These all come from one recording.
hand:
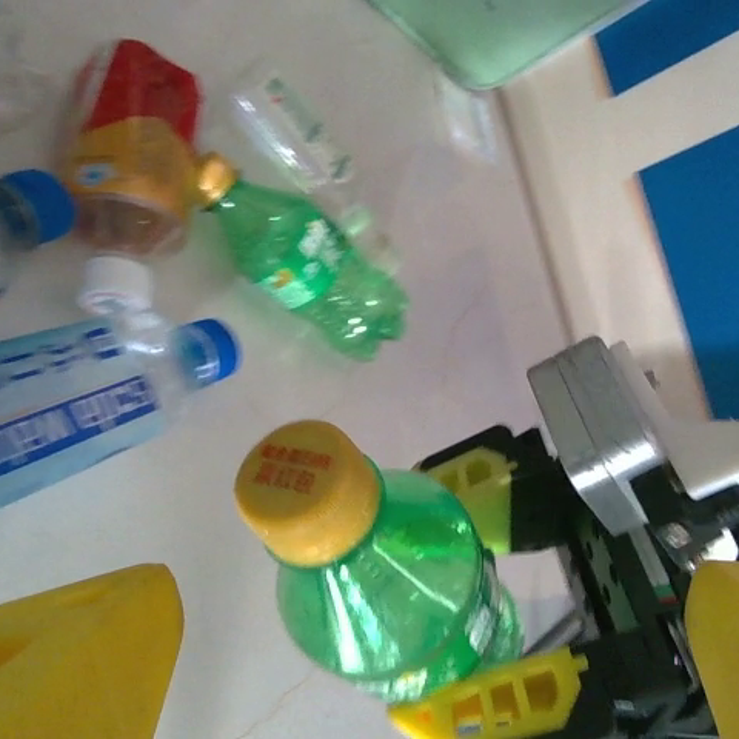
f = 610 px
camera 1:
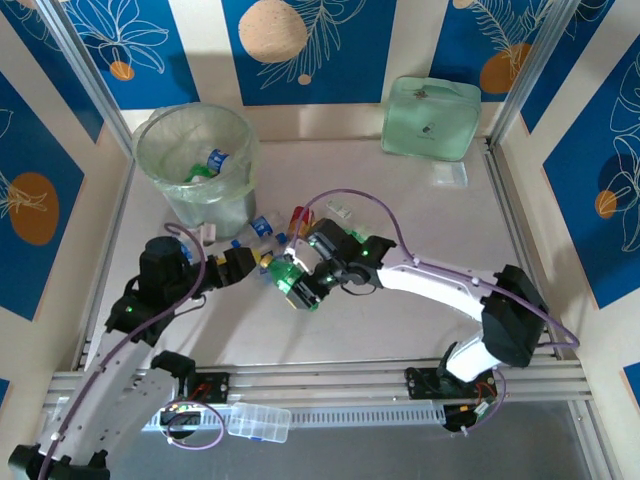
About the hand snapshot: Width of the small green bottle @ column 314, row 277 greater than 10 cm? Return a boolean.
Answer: false
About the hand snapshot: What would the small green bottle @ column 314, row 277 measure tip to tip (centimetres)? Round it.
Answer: 14 cm
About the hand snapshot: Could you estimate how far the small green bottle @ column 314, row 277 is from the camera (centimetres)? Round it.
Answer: 36 cm
